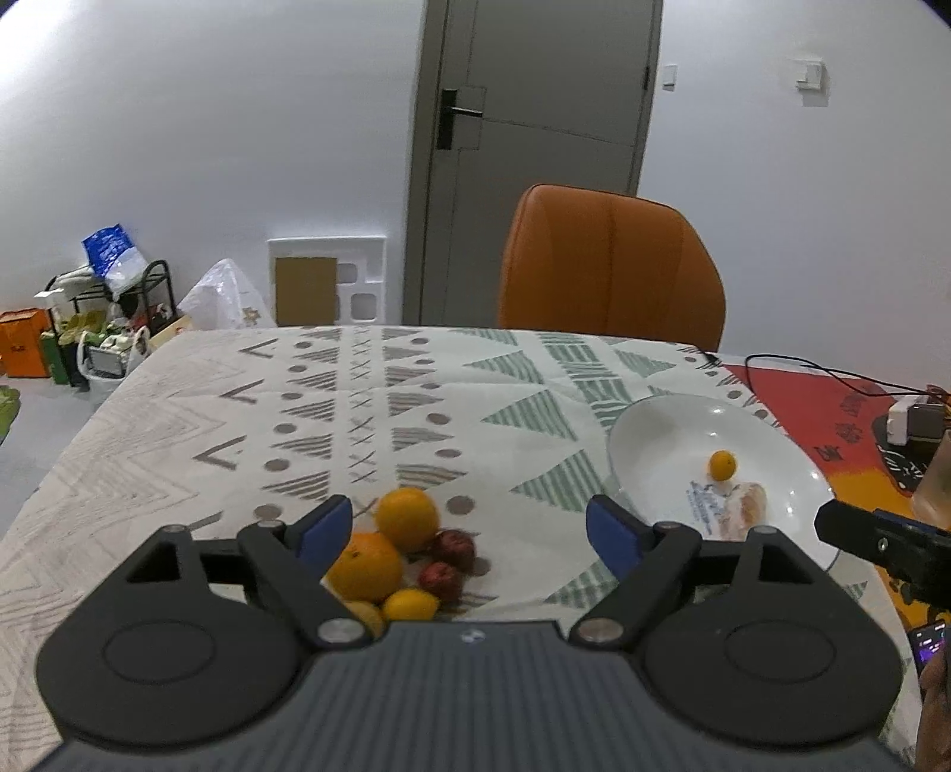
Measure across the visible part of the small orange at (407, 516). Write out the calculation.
True size ≈ 3.7 cm
Edge pixels: (384, 494), (431, 539)
Size in the image = √((431 - 384)² + (539 - 494)²) = 65 px
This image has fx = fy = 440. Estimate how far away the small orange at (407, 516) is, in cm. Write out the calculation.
Distance = focal length × true size / size in the image = 440 × 3.7 / 65 = 25.0 cm
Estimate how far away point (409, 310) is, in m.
1.734
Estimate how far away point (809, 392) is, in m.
0.508
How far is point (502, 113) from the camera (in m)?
1.350
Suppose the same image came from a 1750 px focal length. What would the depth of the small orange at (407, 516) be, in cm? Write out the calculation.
Distance = focal length × true size / size in the image = 1750 × 3.7 / 65 = 99.6 cm
